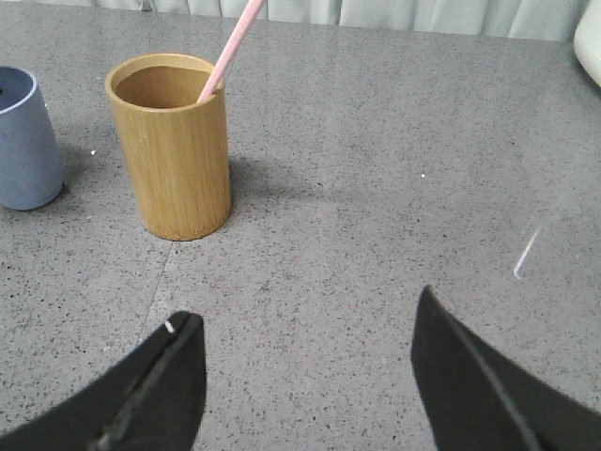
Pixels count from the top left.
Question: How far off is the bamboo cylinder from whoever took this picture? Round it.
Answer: ~33 cm

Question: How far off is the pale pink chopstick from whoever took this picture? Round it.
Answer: ~29 cm

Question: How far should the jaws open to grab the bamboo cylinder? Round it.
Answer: ~8 cm

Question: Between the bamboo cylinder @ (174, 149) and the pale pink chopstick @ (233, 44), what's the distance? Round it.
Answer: ~8 cm

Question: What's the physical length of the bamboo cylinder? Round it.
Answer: ~15 cm

